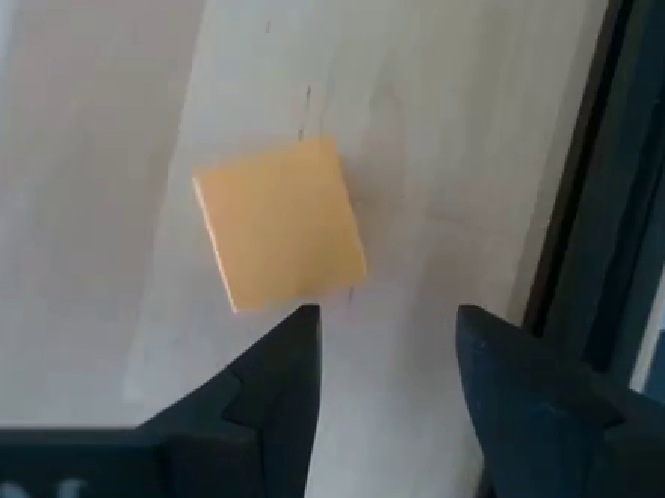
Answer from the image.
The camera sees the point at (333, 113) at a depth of 0.12 m.
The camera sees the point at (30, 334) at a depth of 0.13 m.
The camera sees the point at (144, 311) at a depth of 0.13 m.
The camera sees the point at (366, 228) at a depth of 0.13 m.
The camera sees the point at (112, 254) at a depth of 0.13 m.
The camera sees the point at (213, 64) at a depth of 0.12 m.
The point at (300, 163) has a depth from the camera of 0.10 m.
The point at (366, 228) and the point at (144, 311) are 0.06 m apart.
